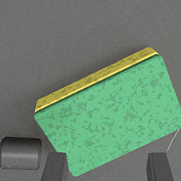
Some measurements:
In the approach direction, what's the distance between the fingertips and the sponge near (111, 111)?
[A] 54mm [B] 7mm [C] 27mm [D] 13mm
A
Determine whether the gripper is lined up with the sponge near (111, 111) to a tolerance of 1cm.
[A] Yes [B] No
B
